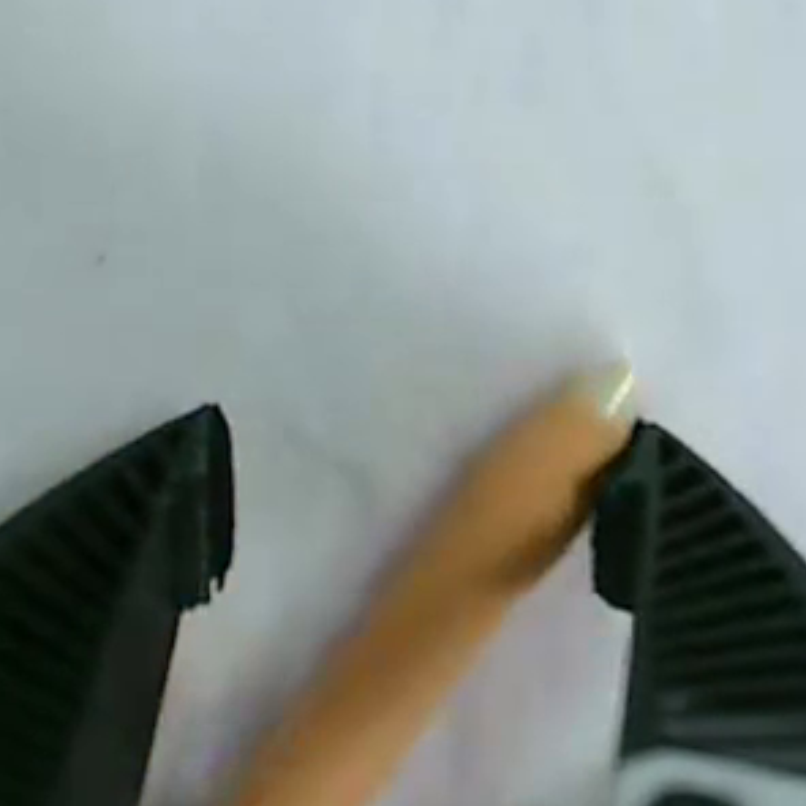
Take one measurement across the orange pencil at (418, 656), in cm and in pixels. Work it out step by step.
True span ≈ 1.5 cm
Opposite edges: (358, 610), (458, 686)
Span in the image = sqrt((458 - 358)^2 + (686 - 610)^2) = 126 px
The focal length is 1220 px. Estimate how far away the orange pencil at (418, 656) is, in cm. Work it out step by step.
Distance from the camera = focal length * true span / span in the image = 1220 * 1.5 / 126 = 14.5 cm
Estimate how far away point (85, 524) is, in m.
0.11
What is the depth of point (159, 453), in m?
0.12
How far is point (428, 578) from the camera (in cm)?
14.5
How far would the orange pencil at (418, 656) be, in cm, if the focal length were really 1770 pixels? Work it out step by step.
Distance from the camera = focal length * true span / span in the image = 1770 * 1.5 / 126 = 21.1 cm
